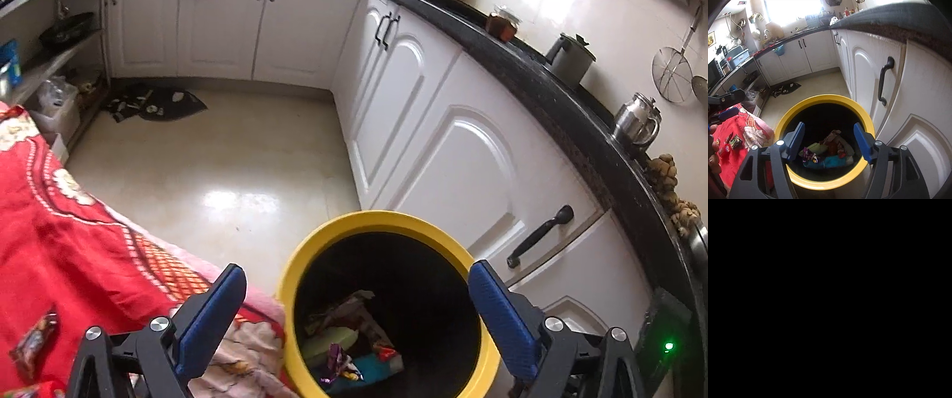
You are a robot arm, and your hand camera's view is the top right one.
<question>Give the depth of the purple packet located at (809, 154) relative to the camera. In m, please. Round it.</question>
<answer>0.26 metres</answer>
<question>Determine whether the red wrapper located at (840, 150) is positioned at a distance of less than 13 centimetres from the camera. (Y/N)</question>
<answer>N</answer>
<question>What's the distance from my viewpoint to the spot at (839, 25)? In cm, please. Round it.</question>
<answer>35 centimetres</answer>
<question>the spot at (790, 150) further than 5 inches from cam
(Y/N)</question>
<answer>N</answer>
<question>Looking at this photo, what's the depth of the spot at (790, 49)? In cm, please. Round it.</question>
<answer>111 centimetres</answer>
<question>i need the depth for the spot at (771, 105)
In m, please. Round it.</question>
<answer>1.21 metres</answer>
